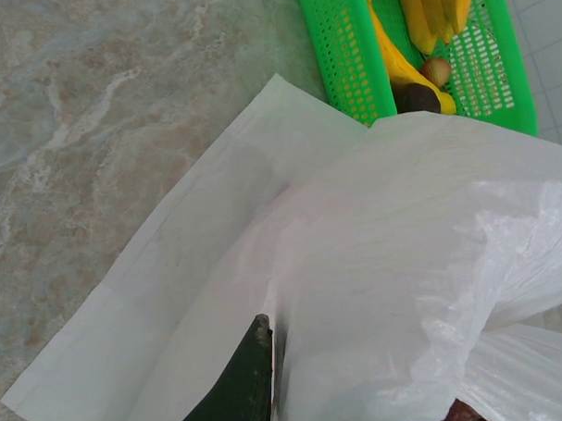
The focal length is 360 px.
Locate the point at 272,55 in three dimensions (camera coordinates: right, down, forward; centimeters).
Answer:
(-0.8, -15.2, 35.4)

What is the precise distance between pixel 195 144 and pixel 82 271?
0.417 feet

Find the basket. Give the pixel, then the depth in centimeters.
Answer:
[348,50], 31.4 centimeters

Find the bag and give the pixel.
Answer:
(399, 245)

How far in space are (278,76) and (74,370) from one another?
29.5 cm

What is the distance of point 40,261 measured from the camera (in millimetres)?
228

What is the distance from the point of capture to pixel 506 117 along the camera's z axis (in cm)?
43.5

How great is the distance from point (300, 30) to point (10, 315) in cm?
35.2

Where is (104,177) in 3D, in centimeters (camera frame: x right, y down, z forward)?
(-12.6, -2.4, 25.6)

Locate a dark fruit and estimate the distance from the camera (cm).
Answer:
(417, 96), 37.7 cm

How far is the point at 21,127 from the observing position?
9.19 inches

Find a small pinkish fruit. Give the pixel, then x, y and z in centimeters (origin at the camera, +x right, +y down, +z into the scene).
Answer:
[435,70], at (18.9, -17.1, 44.1)

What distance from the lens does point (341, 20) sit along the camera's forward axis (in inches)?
12.32

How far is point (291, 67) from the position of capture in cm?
36.4

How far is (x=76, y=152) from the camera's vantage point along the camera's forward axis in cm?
24.9

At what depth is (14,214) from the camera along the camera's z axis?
0.736 ft

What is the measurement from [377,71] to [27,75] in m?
0.251

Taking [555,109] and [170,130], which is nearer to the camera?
[170,130]

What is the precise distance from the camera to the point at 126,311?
0.250 metres

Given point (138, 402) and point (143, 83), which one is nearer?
point (138, 402)
